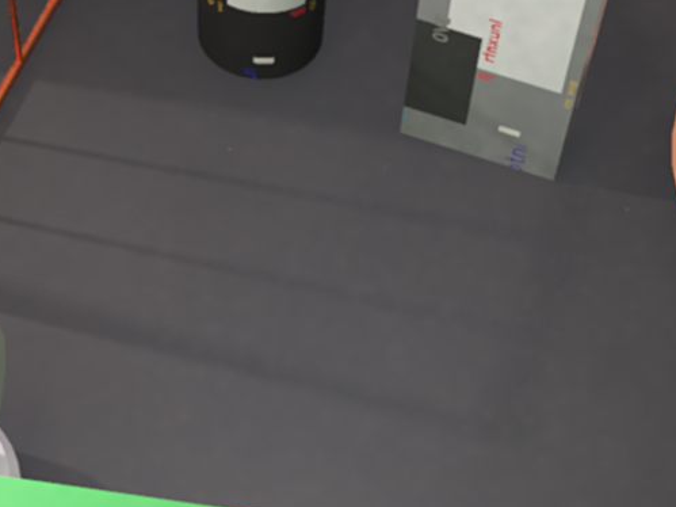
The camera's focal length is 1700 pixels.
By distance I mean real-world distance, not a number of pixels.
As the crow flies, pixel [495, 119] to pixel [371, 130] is 7.1 cm.
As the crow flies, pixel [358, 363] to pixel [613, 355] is 12.4 cm.
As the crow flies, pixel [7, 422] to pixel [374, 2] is 32.1 cm.
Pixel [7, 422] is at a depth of 78.4 cm.
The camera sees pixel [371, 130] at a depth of 89.5 cm.
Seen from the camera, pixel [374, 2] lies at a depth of 94.9 cm.
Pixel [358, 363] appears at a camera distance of 81.2 cm.
